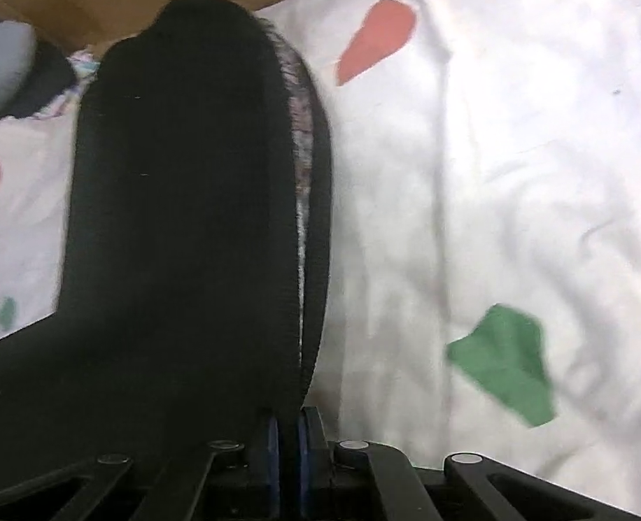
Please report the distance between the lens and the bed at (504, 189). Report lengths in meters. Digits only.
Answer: 0.234
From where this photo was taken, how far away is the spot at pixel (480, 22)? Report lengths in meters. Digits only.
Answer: 0.279
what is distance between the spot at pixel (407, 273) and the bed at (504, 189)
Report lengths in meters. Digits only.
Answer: 0.063
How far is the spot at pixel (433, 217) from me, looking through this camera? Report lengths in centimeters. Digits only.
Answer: 25.5
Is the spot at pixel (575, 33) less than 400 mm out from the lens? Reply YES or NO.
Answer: YES.
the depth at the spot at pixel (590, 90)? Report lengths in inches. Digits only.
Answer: 8.8
